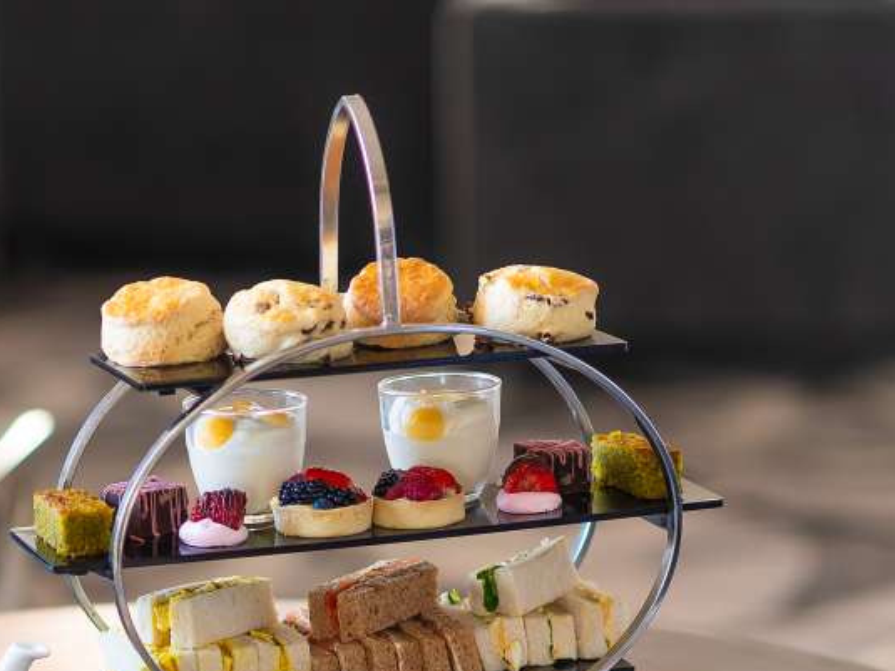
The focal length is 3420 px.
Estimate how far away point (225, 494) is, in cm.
174.8
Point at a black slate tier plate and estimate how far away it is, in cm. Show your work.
Pixel: (385, 536)
Edge pixels: (19, 546), (721, 501)
Apparent span = √((721 − 19)² + (546 − 501)²) = 703 px
Real span ≈ 36.7 cm
Distance = focal length × real span ÷ apparent span = 3420 × 36.7 ÷ 703 = 178.5 cm
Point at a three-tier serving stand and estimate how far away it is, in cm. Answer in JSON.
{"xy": [477, 522], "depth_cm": 178.1}
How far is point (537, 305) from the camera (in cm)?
176.5
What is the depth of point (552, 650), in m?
1.838
